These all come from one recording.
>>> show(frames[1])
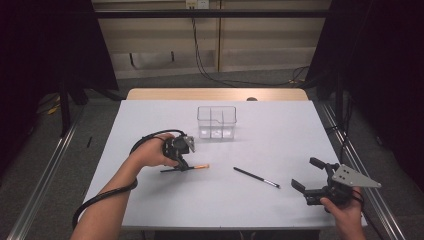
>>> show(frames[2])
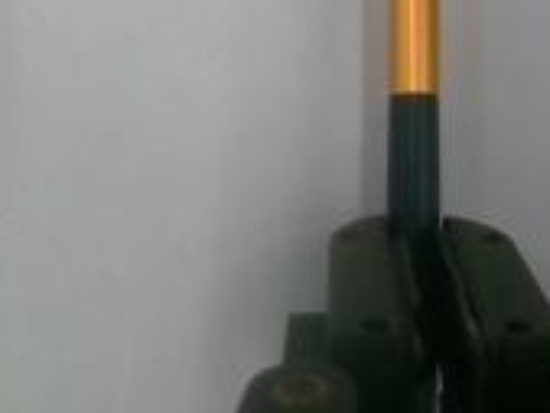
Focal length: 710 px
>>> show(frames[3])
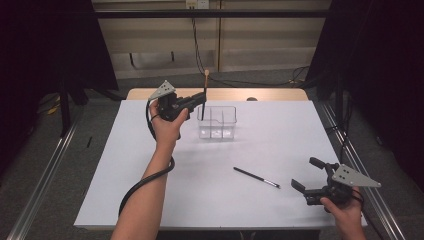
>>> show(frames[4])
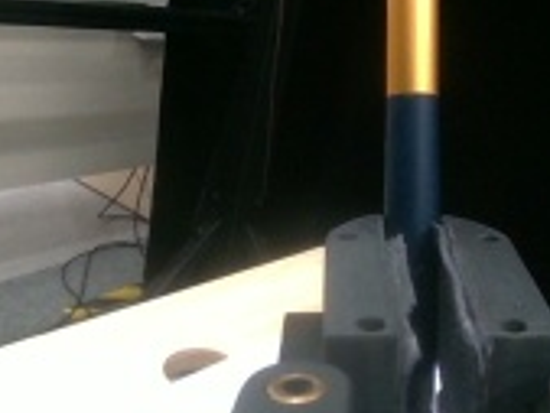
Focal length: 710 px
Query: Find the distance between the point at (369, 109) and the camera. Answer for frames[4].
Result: Maybe 1387 millimeters.
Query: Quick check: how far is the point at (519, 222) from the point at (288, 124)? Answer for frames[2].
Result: Around 40 millimeters.
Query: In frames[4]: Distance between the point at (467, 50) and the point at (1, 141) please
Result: Close to 995 millimeters.
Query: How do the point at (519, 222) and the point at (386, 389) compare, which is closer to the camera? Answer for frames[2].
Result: I'd say the point at (386, 389).
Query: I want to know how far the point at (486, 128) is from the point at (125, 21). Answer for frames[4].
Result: Close to 644 millimeters.
